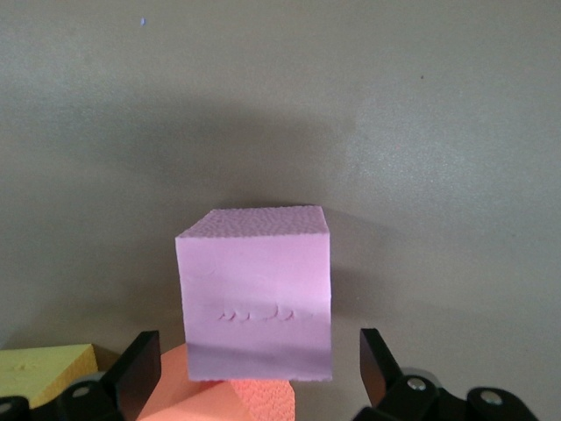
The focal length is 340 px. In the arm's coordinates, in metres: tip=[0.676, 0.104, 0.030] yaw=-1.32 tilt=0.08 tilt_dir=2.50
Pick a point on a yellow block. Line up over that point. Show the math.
Yellow block: pixel (44, 368)
Where the gripper would land: (260, 335)
Error right in the picture ≈ -0.124 m
Error up in the picture ≈ -0.030 m
Picture right, in the arm's axes = (cos(yaw), sin(yaw)) = (cos(-1.32), sin(-1.32)) = (0.248, -0.969)
Picture up, in the arm's axes = (-sin(yaw), cos(yaw)) = (0.969, 0.248)
Move = error right · picture right + error up · picture up = -0.124 · (0.248, -0.969) + (-0.030) · (0.969, 0.248) = (-0.060, 0.113) m
New position = tip + move = (0.676, 0.104) + (-0.060, 0.113) = (0.616, 0.217) m
Length of the move = √((-0.060)² + 0.113²) = 0.128 m
Lined up already (within 0.02 m)? 0.128 ≥ 0.02, so no
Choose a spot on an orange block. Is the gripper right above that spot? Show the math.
Orange block: pixel (220, 395)
Where the gripper would land: (260, 335)
Error right in the picture ≈ -0.015 m
Error up in the picture ≈ -0.014 m
Picture right, in the arm's axes = (cos(yaw), sin(yaw)) = (cos(-1.32), sin(-1.32)) = (0.248, -0.969)
Picture up, in the arm's axes = (-sin(yaw), cos(yaw)) = (0.969, 0.248)
Move = error right · picture right + error up · picture up = -0.015 · (0.248, -0.969) + (-0.014) · (0.969, 0.248) = (-0.017, 0.011) m
New position = tip + move = (0.676, 0.104) + (-0.017, 0.011) = (0.659, 0.115) m
Length of the move = √((-0.017)² + 0.011²) = 0.02025 m
Lined up (within 0.02 m)? 0.02025 ≥ 0.02, so no
